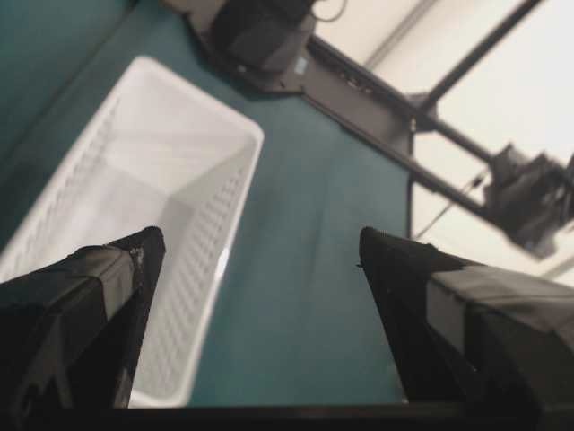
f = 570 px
How far from the camera would you say point (178, 241) is (centimetres)? 58.4
How much distance lies between point (471, 125) and point (300, 390), point to point (centimetres)? 116.8
Which object has the greater depth, point (292, 108) or point (300, 390)? point (292, 108)
What distance is point (169, 309) from the camera at (centimetres)? 49.2
Of point (88, 151) and point (479, 144), which lies nearer to the camera? point (88, 151)
Tell me the distance between the camera and point (471, 125). (Unit: centimetres) 153.6
